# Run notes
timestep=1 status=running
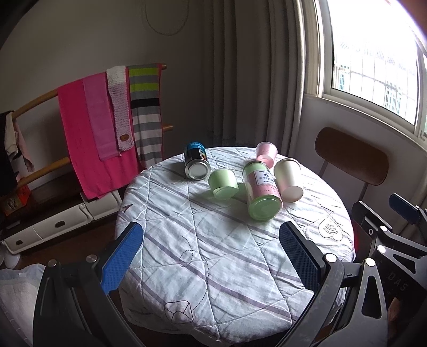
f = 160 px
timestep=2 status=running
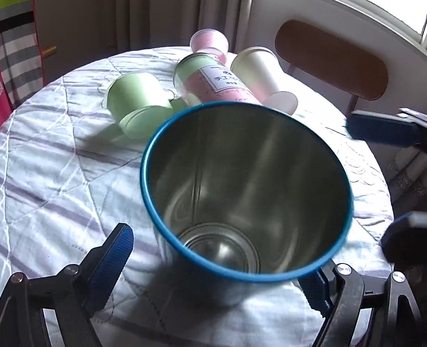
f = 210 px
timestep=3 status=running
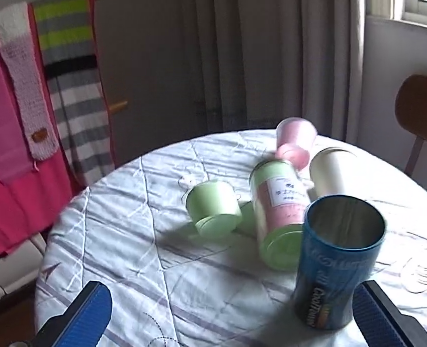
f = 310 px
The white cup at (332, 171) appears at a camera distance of 36 cm.
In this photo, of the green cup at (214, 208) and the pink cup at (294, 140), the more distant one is the pink cup.
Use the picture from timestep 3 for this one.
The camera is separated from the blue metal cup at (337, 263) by 19 cm.
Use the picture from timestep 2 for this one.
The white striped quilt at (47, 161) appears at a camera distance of 17 cm.
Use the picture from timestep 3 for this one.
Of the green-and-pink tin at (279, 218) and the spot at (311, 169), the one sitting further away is the spot at (311, 169).
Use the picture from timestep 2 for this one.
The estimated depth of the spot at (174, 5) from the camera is 73 cm.
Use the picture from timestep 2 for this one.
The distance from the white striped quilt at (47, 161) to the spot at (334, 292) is 25 cm.
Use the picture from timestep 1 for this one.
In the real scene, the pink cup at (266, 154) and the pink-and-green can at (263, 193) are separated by 19 cm, point to point.
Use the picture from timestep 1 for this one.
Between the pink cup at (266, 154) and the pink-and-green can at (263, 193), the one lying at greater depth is the pink cup.
